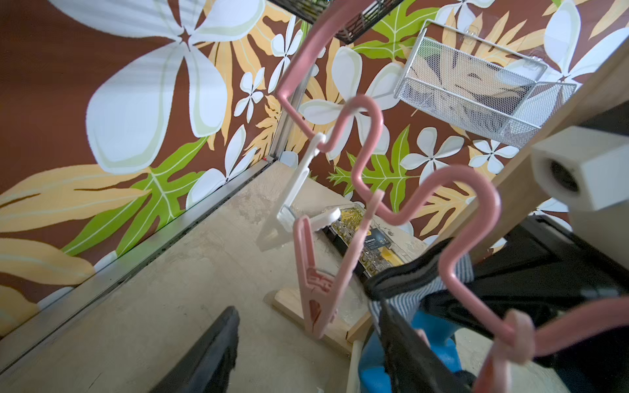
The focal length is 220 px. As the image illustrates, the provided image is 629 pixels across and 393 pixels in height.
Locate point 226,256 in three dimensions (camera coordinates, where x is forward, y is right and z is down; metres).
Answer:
(0.300, -0.117, 0.081)

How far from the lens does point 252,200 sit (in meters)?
0.416

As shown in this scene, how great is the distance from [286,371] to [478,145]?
590mm

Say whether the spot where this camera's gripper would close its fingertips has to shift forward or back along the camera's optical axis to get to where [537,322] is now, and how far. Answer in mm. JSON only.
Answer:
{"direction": "forward", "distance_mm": 37}

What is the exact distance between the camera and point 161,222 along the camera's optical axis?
0.310 metres

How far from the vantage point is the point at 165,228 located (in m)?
0.314

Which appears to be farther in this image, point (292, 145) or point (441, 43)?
point (292, 145)

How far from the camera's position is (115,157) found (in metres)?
0.202

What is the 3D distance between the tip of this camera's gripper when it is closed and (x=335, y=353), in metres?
0.210

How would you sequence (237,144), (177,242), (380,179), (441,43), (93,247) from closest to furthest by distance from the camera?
(93,247)
(177,242)
(237,144)
(441,43)
(380,179)

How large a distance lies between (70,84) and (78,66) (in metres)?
0.012

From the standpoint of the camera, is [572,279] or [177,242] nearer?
[572,279]

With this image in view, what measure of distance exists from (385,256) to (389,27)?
46.0cm

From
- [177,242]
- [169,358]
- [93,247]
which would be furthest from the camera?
[177,242]

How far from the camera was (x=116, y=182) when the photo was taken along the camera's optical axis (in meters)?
0.214

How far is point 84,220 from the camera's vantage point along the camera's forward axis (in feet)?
0.661

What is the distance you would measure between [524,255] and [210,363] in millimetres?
188

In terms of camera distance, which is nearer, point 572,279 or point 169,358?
point 572,279

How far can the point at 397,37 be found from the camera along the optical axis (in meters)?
0.488

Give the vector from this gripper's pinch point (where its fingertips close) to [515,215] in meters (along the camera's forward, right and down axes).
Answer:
(0.054, 0.137, -0.036)

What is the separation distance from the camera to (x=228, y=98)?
1.075ft

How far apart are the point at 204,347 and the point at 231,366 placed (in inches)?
0.97

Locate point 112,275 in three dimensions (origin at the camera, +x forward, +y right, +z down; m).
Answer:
(0.238, -0.216, 0.084)

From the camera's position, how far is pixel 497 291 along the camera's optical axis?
13.6 centimetres

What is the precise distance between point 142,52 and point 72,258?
189 mm

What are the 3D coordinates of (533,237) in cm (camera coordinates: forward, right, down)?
(15.3, 15.4, 2.9)

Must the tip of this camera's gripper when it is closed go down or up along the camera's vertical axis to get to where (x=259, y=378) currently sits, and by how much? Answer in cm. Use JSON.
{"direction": "down", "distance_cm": 11.7}
